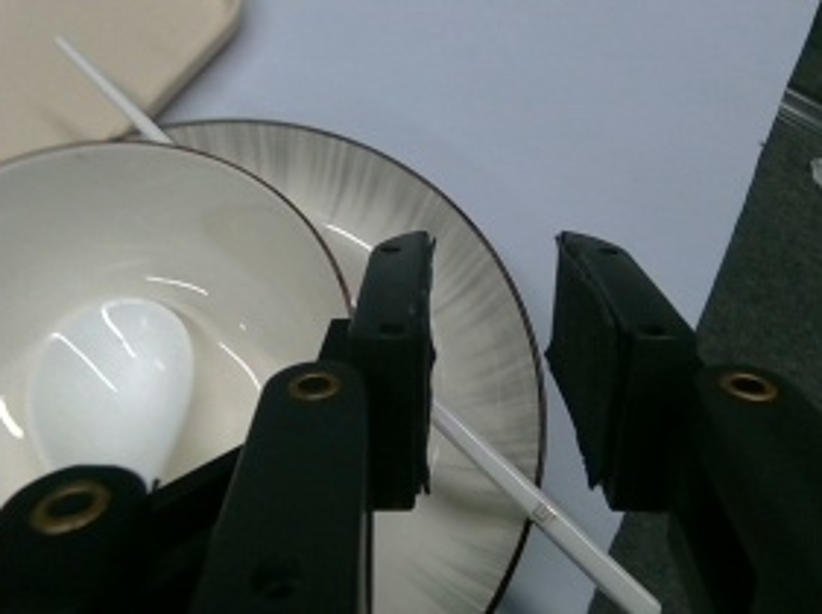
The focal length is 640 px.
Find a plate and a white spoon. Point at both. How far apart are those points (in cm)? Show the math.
Plate: pixel (449, 545), depth ~ 17.4 cm
White spoon: pixel (109, 390), depth ~ 17.0 cm
Gap across the image ~ 10.1 cm
Depth gap = 17.4 - 17.0 = 0.4 cm
Total distance = sqrt(gap across the image**2 + depth gap**2) = sqrt(10.1**2 + 0.4**2) = 10.1 cm
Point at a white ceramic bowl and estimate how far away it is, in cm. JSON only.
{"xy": [92, 223], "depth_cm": 16.3}
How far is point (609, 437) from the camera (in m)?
0.078
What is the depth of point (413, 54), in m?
0.270
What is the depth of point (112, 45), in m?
0.253
